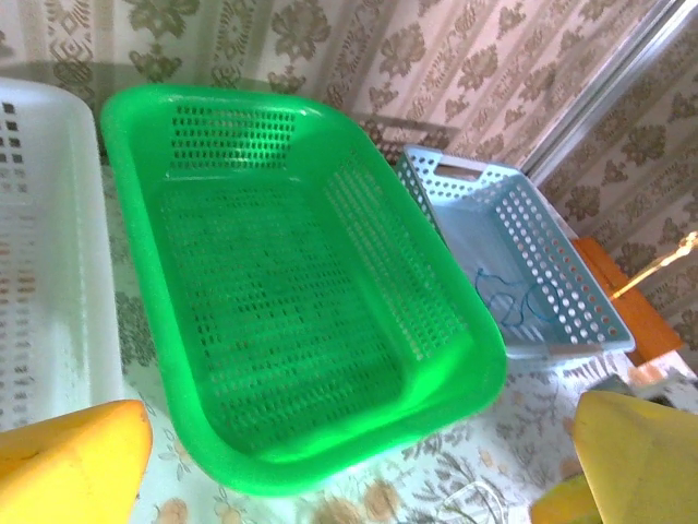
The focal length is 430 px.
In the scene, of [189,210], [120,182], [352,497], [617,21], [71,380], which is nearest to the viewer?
[71,380]

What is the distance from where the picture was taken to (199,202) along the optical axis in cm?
44.9

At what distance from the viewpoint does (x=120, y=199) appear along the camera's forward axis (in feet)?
0.986

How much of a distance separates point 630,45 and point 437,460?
71.5 cm

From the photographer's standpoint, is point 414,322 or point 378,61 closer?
point 414,322

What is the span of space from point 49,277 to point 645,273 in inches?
28.22

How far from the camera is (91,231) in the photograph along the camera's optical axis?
0.266 m

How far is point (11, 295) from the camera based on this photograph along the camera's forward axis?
1.044ft

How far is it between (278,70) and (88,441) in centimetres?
47.8

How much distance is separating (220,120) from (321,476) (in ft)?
1.170

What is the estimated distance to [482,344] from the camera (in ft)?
1.178

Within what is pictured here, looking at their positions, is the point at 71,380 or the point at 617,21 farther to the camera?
the point at 617,21

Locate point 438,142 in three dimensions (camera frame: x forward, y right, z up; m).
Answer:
(0.701, 0.142, 0.198)

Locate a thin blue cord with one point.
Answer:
(507, 300)

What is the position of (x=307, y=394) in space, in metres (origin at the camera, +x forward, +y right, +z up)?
(0.362, -0.039, -0.112)

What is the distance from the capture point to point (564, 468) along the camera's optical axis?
422 mm

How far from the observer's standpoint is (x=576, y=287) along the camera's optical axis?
0.525 meters

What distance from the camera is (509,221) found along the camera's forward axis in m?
0.624
